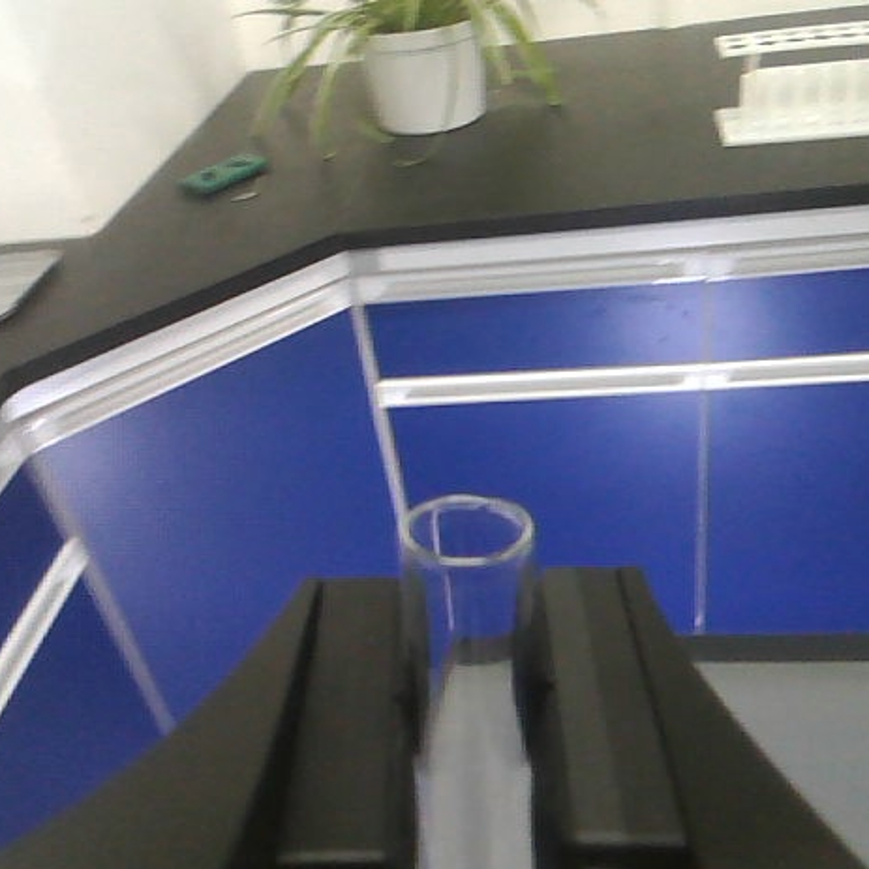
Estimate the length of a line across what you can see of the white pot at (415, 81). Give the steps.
Actual size ≈ 14.7 cm
Endpoints: (367, 89), (483, 72)
Apparent size = √((483 − 367)² + (89 − 72)²) = 117 px
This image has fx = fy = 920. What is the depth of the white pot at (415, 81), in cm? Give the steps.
Distance from the camera = focal length × actual size / apparent size = 920 × 14.7 / 117 = 115.6 cm
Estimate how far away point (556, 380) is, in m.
1.09
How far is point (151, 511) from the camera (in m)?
0.98
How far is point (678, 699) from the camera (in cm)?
8.5
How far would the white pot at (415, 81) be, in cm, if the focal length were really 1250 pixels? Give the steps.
Distance from the camera = focal length × actual size / apparent size = 1250 × 14.7 / 117 = 157.1 cm
